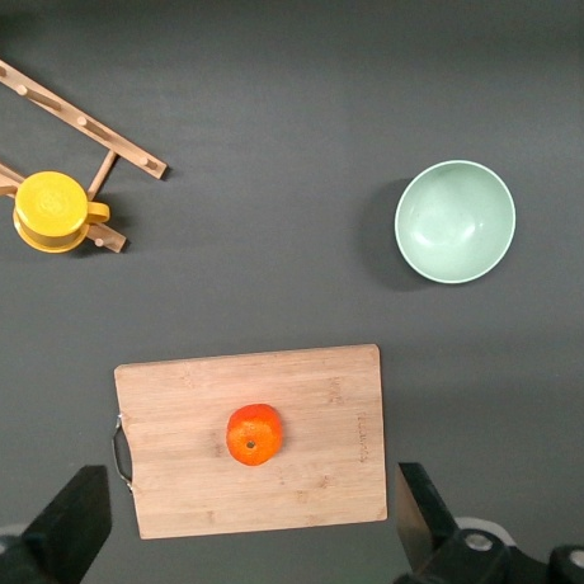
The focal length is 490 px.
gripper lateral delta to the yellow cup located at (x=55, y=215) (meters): 0.218 to the left
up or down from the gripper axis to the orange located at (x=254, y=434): down
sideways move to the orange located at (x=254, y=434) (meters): 0.026 to the left
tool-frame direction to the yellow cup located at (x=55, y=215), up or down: up
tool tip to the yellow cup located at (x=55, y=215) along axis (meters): 0.331
